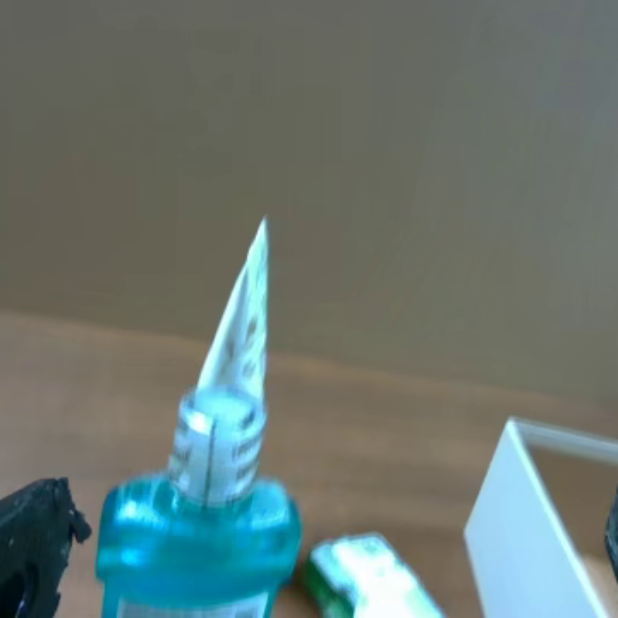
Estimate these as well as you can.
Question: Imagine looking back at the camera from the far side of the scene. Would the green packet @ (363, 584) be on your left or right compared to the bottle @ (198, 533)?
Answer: left

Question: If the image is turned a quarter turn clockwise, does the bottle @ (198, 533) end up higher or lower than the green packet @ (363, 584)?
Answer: higher

